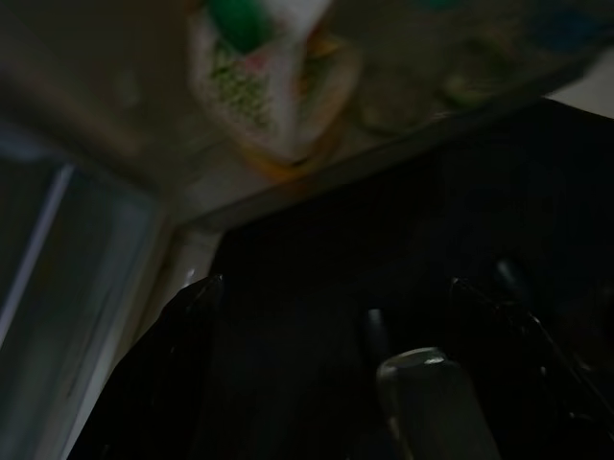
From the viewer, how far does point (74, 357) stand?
467mm

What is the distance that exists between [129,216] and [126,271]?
0.077m

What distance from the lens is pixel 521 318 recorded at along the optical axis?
3.22 inches

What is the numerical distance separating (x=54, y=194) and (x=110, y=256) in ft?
0.538

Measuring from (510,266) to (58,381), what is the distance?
2.092 ft

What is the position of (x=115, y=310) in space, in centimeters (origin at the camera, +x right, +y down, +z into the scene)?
(-25.8, 10.9, 51.6)

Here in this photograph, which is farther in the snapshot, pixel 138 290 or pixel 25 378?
pixel 138 290

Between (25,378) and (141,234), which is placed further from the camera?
(141,234)

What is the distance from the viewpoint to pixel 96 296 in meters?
0.475

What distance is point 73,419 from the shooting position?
504mm

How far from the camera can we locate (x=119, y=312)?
520 mm

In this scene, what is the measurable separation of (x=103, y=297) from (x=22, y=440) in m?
0.170

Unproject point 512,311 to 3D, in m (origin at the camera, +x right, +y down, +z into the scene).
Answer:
(0.044, 0.018, 0.085)

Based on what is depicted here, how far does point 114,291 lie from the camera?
50.8cm

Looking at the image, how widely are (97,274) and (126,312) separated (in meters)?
0.083

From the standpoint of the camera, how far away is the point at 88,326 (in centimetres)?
47.5

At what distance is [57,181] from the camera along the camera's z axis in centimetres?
34.3

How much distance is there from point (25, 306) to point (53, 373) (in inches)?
5.51

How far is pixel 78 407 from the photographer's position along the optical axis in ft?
1.661

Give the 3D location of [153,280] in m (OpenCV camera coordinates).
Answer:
(-0.230, 0.075, 0.571)
